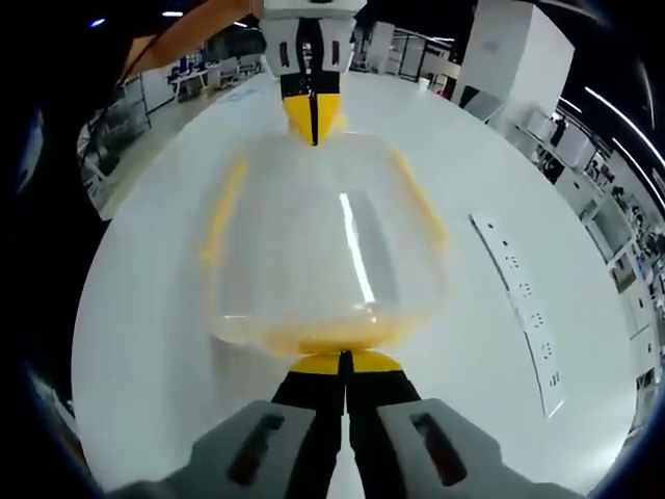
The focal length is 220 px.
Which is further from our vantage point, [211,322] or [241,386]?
[211,322]

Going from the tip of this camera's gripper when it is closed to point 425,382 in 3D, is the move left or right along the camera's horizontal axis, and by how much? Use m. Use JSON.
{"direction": "right", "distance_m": 0.053}

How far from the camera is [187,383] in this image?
0.119 m

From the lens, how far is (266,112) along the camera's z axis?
0.450 m

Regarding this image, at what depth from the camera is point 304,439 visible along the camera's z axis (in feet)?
0.150

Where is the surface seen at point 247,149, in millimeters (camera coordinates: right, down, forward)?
(-170, -183, 325)

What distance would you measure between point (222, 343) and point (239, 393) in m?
0.043

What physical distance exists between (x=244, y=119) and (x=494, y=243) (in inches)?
22.68

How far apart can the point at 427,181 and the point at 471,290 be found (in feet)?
0.617

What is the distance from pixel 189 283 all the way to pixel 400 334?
0.658ft

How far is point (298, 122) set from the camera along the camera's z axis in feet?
0.525

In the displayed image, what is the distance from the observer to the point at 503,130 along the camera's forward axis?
5.952 ft

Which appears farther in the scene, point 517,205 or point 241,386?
point 517,205

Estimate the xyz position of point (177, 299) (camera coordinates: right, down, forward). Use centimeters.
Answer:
(-16.0, 4.4, 16.0)

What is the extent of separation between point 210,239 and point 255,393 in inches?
6.38

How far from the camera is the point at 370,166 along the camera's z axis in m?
0.316

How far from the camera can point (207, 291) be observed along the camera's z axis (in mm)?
171

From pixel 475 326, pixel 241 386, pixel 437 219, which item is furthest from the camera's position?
pixel 437 219

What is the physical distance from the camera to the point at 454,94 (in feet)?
7.577

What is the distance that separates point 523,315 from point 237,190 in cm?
38.9

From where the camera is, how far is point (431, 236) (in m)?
0.241

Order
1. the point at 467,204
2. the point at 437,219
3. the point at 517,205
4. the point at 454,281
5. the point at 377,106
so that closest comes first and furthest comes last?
the point at 454,281 → the point at 437,219 → the point at 467,204 → the point at 517,205 → the point at 377,106

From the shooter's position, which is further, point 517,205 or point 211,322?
point 517,205

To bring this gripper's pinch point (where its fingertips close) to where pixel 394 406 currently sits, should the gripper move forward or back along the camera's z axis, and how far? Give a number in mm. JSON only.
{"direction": "back", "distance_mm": 67}

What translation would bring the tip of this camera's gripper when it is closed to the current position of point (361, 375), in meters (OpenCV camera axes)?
(-0.005, -0.004, -0.045)

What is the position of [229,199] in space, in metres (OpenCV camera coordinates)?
(-0.147, -0.069, 0.244)

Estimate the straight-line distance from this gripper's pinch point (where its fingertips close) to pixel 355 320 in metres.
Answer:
0.045
